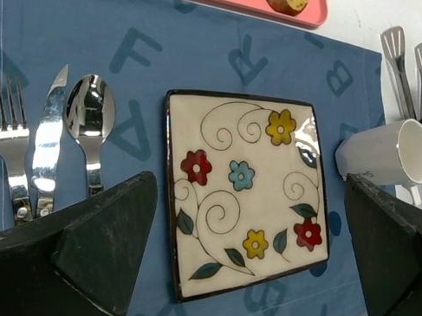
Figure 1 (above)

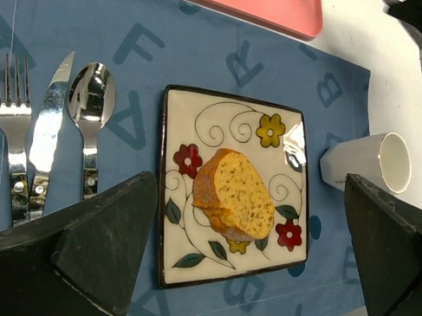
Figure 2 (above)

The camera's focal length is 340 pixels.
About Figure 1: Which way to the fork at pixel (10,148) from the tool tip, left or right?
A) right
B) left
B
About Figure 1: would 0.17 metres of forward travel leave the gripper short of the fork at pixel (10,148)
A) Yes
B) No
B
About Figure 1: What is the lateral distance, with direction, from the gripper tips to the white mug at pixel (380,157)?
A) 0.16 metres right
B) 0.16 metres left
A
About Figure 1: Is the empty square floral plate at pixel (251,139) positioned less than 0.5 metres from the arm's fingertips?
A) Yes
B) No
A
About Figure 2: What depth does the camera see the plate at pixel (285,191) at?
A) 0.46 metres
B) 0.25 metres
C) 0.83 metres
A
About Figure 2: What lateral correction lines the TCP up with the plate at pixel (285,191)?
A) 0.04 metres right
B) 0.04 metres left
A
